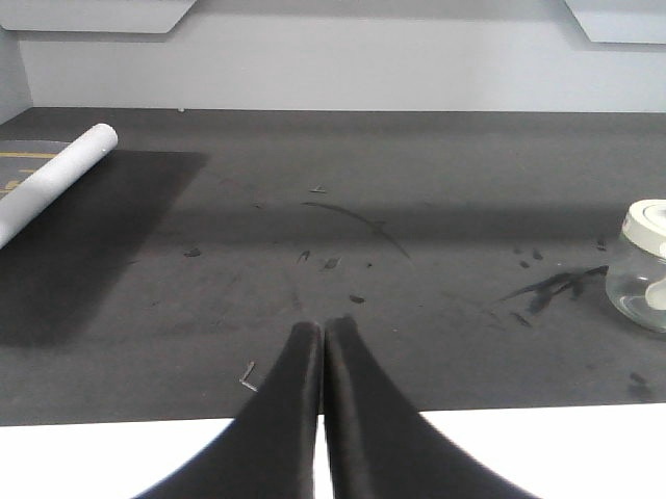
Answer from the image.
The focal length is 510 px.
Give me the range from the camera to the point at 303,181.
A. 0.643 metres B. 0.220 metres C. 0.376 metres D. 0.129 metres
Answer:
A
Checking: how far is the point at 353,257 from my camera right now?
A. 0.954 metres B. 1.910 metres C. 0.238 metres D. 0.476 metres
Answer:
D
Range to the point at 81,57?
A. 0.503 metres B. 0.892 metres
Answer:
B
Between the point at 531,108 and the point at 531,277, which is nearer the lens?
A. the point at 531,108 B. the point at 531,277
Answer:
B
Find the depth of the point at 545,99.
A. 2.122 metres B. 0.205 metres C. 0.447 metres D. 0.974 metres
Answer:
D
Estimate the camera's range to the point at 350,175.
A. 0.349 metres B. 0.666 metres
Answer:
B
